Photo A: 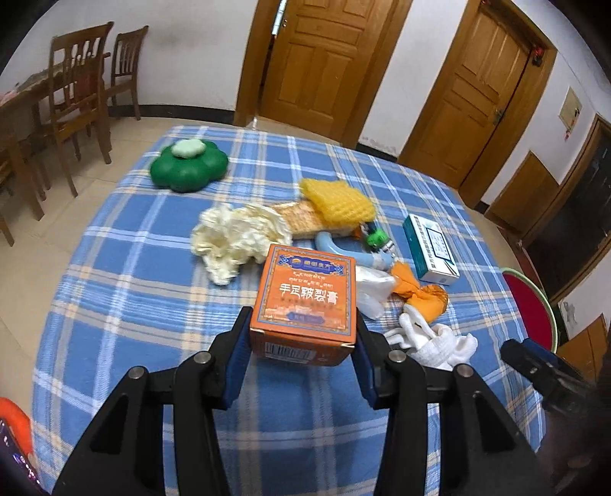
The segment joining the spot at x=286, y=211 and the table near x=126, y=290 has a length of 15.5 centimetres.
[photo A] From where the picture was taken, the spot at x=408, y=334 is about 14.5 centimetres away.
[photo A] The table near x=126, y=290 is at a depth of 14.1 centimetres.
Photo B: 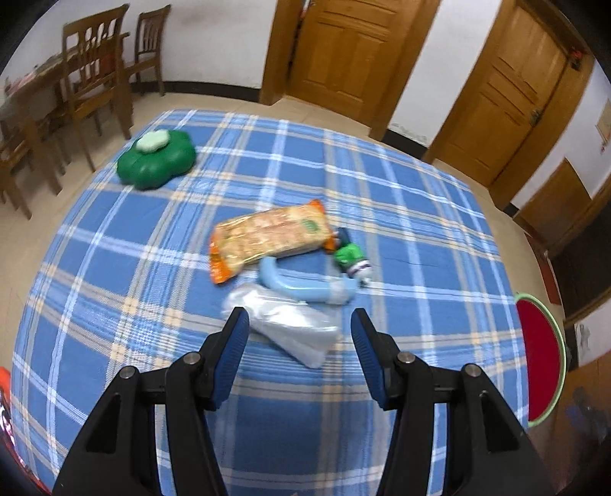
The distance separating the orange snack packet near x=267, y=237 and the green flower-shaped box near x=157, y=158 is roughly 14.6 centimetres.
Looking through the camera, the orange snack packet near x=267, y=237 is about 16.8 centimetres away.
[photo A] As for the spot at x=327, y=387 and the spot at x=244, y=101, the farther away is the spot at x=244, y=101.
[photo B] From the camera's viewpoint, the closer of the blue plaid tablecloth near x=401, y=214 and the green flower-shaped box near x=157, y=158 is the green flower-shaped box.
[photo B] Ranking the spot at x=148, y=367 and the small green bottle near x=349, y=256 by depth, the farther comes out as the small green bottle near x=349, y=256.
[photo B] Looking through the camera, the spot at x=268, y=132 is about 28.7 centimetres away.
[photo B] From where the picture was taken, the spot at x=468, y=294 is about 20.2 centimetres away.
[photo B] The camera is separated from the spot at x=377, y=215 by 23.5 centimetres.
